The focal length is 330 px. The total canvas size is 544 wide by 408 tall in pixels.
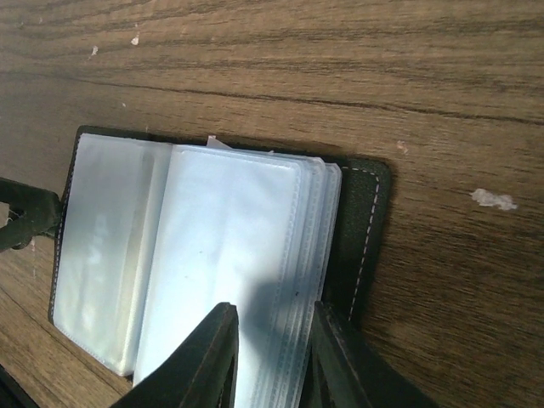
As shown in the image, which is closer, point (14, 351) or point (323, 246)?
point (323, 246)

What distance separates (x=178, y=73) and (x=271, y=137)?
0.185ft

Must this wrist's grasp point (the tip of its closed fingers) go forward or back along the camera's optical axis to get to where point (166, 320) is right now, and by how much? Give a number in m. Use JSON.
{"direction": "forward", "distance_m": 0.023}

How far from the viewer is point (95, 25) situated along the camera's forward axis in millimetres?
173

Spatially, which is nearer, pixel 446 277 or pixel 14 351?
pixel 446 277

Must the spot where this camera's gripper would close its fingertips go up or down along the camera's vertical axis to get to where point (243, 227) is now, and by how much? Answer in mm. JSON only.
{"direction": "up", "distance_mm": 27}

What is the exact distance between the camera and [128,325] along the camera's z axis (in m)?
0.13

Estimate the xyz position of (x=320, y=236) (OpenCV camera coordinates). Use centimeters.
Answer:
(1.4, 0.9, 9.4)

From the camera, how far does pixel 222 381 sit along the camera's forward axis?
7.9 centimetres

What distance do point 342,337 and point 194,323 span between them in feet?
0.19

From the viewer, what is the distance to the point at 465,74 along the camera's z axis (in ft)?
0.28

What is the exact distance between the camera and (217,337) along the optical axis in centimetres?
7.1

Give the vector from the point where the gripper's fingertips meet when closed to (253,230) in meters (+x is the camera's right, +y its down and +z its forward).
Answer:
(-0.007, -0.026, 0.004)

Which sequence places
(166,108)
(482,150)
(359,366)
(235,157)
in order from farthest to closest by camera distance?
(166,108) → (235,157) → (482,150) → (359,366)

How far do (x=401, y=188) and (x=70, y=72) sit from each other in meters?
0.19

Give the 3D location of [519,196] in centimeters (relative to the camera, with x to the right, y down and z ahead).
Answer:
(5.9, -0.2, 7.8)

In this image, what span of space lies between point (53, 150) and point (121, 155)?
77 millimetres

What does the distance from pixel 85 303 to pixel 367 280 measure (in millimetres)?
127

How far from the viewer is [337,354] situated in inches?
2.69

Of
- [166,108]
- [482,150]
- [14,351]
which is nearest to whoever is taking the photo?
[482,150]

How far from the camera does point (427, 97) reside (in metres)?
0.09

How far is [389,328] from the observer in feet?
0.30

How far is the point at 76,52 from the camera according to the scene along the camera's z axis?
181mm

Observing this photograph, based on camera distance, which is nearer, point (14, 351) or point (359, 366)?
point (359, 366)

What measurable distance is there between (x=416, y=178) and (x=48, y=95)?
0.685ft

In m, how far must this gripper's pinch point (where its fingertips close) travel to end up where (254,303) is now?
0.008

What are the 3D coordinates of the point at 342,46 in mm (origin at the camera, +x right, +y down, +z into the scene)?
(23, -49, 102)
